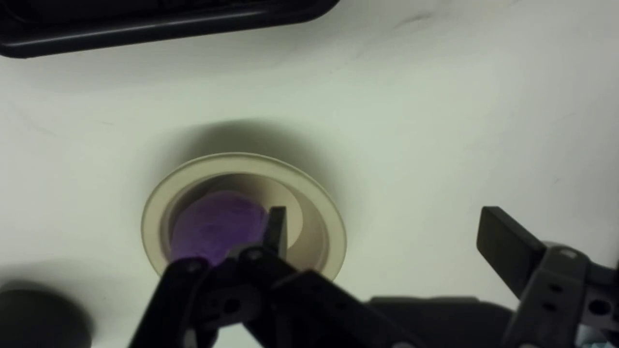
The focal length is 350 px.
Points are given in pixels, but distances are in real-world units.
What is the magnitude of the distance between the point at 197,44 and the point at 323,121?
0.10m

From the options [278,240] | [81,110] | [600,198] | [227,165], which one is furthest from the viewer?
[600,198]

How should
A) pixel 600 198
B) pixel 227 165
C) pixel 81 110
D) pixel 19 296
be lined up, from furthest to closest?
pixel 19 296 → pixel 600 198 → pixel 81 110 → pixel 227 165

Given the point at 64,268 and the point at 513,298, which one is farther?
the point at 513,298

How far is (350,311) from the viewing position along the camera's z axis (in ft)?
0.27

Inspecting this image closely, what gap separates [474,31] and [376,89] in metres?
0.07

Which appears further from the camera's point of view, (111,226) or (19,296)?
(19,296)

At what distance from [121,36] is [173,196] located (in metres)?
0.10

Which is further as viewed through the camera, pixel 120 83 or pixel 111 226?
pixel 111 226

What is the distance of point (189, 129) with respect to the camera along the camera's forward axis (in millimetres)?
266

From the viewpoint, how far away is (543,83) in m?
0.25

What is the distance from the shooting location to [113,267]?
334mm

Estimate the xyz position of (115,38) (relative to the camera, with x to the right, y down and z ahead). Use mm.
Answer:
(-116, -81, 211)

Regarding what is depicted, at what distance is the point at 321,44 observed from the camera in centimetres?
23.7

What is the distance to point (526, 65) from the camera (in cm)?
24.4

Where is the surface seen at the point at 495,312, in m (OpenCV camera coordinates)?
(0.047, 0.035, 0.091)

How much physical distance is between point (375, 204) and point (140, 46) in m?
0.21

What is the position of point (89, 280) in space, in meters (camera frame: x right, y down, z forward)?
(-0.214, 0.101, 0.343)

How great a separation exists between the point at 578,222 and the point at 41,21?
1.430ft

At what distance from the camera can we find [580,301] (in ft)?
0.28

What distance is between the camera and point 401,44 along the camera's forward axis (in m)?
0.24

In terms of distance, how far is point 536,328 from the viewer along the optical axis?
0.247 feet

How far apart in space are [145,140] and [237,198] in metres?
0.09
